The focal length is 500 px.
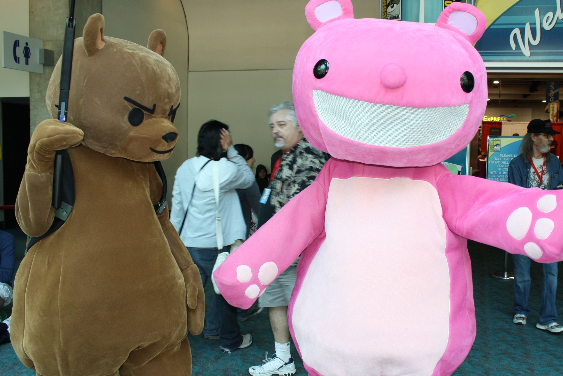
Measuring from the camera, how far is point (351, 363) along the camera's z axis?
1560 millimetres

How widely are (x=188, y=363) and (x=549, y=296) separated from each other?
10.4 feet

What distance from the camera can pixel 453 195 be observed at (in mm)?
1628

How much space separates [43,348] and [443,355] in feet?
4.52

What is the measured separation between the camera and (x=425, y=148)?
150 centimetres

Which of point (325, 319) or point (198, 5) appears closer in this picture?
point (325, 319)

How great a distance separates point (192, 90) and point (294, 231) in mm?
8892

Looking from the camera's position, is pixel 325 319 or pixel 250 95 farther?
pixel 250 95

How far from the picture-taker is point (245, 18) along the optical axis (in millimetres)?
9587

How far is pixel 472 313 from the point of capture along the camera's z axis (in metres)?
1.70

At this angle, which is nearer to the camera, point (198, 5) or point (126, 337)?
point (126, 337)

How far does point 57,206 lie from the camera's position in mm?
1794

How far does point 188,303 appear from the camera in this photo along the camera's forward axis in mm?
2157

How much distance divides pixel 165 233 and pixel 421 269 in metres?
1.17

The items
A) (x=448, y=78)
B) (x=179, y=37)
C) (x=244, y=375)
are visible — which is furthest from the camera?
(x=179, y=37)

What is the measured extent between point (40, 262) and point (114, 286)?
27 centimetres

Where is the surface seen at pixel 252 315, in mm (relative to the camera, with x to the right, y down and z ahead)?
(-255, 1129, 4437)

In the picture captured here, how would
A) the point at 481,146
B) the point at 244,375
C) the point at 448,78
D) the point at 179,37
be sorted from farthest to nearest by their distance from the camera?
the point at 179,37 → the point at 481,146 → the point at 244,375 → the point at 448,78

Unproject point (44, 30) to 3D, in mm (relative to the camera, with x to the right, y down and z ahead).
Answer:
(-2983, -1977, 6459)

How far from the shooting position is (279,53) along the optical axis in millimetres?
9632

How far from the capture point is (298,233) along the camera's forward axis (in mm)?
1732

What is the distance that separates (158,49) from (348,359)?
1484 mm

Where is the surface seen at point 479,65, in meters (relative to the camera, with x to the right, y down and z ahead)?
(0.62, -0.39, 1.55)
